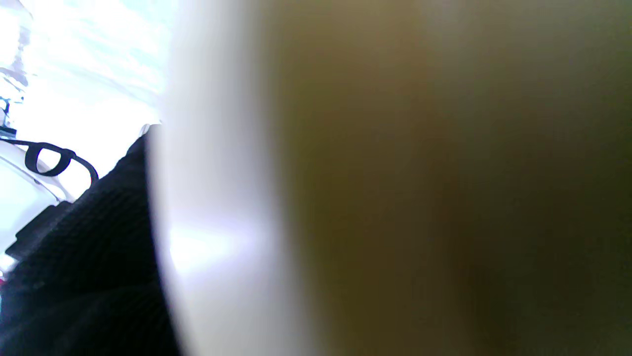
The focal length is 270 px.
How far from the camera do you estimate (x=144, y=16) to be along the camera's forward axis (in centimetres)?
16.0

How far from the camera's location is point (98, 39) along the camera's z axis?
195 millimetres

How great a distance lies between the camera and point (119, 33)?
0.184 meters
